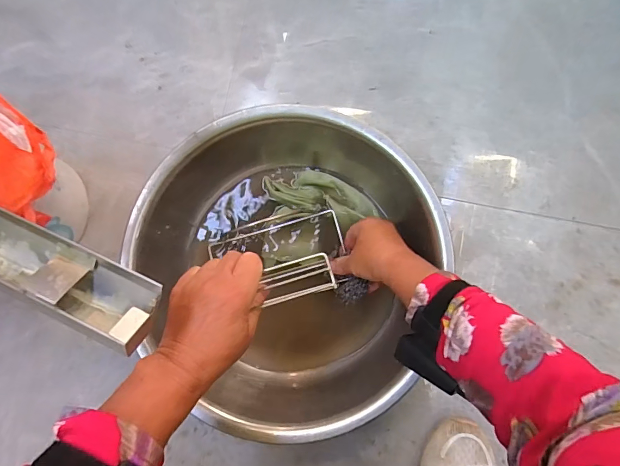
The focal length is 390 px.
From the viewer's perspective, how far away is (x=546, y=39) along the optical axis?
1.889 ft

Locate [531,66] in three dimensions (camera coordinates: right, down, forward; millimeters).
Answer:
(329, -248, 577)

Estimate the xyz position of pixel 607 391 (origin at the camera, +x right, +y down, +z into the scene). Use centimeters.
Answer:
(18.2, 9.7, 23.8)

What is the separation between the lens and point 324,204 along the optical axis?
0.546 m

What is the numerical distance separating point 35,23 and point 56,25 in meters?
0.036

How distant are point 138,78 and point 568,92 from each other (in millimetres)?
646

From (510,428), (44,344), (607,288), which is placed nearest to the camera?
(510,428)

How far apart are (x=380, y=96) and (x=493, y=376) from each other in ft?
1.410

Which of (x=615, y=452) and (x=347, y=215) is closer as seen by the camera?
(x=615, y=452)

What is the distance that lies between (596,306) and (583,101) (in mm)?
289

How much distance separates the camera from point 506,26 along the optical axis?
577 mm

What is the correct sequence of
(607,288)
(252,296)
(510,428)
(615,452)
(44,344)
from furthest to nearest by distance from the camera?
(44,344) → (607,288) → (252,296) → (510,428) → (615,452)

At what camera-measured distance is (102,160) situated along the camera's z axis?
0.601 m

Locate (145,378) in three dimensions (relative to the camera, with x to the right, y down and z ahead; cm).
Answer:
(-12.5, 11.0, 29.5)

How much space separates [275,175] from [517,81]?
1.262ft

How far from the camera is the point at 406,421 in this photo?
0.527 m

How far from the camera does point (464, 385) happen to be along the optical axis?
317mm

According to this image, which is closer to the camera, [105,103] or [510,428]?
[510,428]

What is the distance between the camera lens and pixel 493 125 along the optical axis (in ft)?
1.862

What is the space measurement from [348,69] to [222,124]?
0.752ft

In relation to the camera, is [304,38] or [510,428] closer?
[510,428]

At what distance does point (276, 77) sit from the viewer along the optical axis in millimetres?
592

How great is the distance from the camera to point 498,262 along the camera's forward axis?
54.4 centimetres
